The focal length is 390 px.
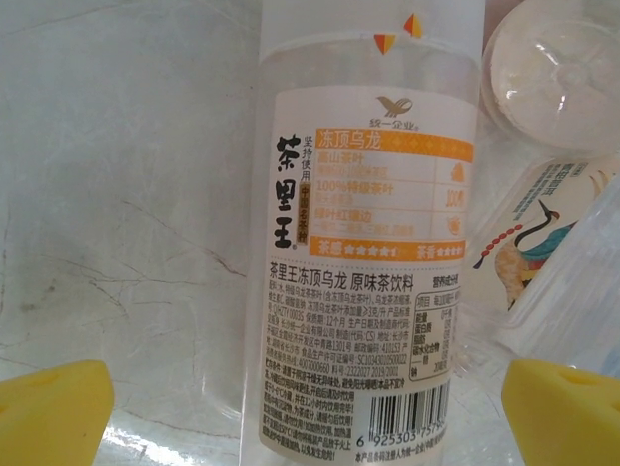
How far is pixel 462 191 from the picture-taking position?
89 millimetres

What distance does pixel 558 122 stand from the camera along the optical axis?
0.14 metres

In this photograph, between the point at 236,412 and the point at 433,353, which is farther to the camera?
the point at 236,412

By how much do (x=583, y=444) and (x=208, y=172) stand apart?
0.359 feet

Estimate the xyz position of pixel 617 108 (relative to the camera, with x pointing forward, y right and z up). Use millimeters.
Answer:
(124, 97, 39)

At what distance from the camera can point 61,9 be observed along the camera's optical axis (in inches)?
3.91

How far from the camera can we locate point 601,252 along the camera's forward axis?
211 millimetres

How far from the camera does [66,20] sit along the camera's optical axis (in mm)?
100

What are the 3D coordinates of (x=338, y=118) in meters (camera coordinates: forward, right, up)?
(0.081, 0.006, 0.024)

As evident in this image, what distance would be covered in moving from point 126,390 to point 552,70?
17.1 cm

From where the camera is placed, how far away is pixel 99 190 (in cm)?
10.8

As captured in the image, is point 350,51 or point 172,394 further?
point 172,394

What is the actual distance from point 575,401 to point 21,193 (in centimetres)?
13.3

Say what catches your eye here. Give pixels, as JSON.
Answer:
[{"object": "orange-labelled clear bottle", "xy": [364, 272]}]

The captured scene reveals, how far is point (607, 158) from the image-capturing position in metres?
0.14

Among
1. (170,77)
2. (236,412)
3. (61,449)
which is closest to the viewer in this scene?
(61,449)

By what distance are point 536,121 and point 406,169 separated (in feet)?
0.32

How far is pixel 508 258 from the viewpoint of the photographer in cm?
14.0
